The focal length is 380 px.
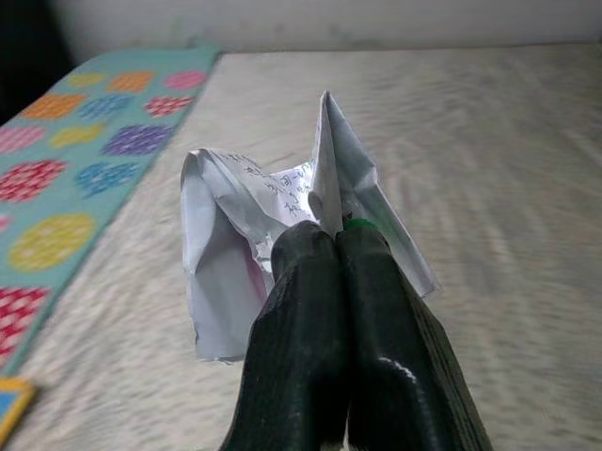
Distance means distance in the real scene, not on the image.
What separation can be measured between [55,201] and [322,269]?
2.673 feet

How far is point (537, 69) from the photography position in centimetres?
108.4

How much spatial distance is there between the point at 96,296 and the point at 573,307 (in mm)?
656

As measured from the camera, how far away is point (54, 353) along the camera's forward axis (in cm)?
49.1

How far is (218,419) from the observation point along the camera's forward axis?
0.416m

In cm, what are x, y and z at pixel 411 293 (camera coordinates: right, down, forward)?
(2.0, 1.3, 6.9)

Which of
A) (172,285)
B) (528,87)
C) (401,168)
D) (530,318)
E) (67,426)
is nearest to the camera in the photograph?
(67,426)

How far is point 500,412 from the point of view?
0.405m

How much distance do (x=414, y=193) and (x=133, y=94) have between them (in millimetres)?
835

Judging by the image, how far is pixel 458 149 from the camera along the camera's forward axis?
2.605ft

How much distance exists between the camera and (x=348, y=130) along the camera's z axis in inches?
4.98

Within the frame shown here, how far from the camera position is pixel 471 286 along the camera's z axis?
0.530m

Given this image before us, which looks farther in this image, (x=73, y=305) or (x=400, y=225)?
(x=73, y=305)

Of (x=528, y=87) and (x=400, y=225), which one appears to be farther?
(x=528, y=87)

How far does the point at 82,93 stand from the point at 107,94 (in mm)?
80

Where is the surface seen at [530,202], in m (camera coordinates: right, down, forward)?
(0.401, -0.037, 0.660)

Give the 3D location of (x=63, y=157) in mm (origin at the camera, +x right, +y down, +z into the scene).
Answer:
(-525, -148, 850)

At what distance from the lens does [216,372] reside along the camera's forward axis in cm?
45.6

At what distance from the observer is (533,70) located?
3.524 feet

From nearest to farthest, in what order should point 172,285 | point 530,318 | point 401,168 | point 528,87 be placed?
1. point 530,318
2. point 172,285
3. point 401,168
4. point 528,87

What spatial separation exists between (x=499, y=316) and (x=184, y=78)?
104.5 cm

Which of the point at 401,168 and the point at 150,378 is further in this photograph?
the point at 401,168

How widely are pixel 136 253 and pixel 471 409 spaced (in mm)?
628
